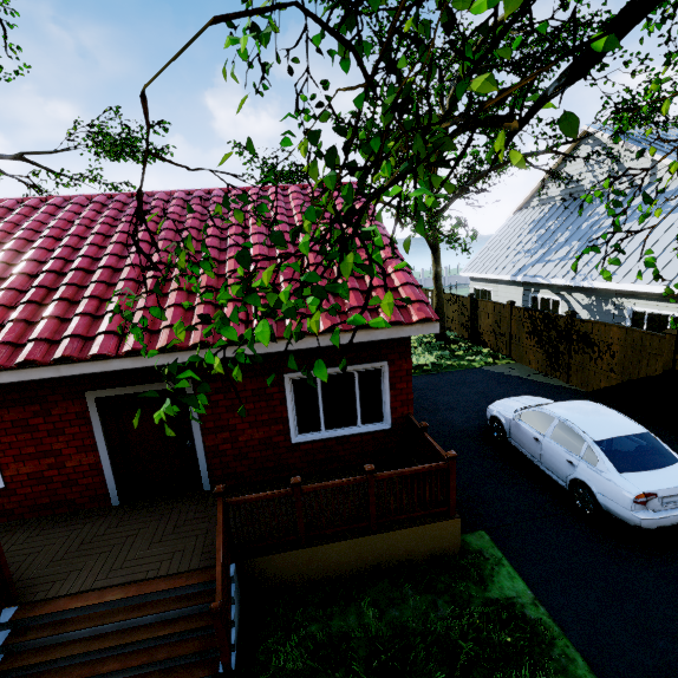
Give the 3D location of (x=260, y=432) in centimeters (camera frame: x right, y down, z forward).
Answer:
(-150, 180, 722)

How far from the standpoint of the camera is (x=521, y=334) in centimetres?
1528

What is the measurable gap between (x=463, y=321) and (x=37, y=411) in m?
18.0

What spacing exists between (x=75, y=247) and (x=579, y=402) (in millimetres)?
11377

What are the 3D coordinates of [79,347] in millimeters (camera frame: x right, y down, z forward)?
(-4059, 145, 5948)

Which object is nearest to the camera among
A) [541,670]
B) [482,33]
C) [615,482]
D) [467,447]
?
[482,33]

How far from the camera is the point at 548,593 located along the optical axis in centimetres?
537

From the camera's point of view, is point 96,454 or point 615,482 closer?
point 615,482

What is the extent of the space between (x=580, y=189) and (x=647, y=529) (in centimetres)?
1624

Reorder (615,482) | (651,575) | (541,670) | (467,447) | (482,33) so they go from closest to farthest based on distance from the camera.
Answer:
1. (482,33)
2. (541,670)
3. (651,575)
4. (615,482)
5. (467,447)

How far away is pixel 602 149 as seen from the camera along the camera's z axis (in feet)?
50.1

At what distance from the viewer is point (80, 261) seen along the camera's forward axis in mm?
7607

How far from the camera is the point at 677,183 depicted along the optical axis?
13.2 meters

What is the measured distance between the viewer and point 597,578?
555 centimetres

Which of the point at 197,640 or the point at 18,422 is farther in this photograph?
the point at 18,422

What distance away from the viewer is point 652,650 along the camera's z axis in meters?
4.55

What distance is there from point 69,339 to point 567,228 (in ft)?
61.0

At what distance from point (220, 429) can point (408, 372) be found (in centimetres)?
376

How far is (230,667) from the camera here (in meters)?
4.51

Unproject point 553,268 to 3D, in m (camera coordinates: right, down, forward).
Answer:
(8.81, -2.87, 15.50)

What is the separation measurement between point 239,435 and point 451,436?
5725 millimetres

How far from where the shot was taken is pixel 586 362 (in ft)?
39.8

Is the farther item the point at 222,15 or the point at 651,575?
the point at 651,575
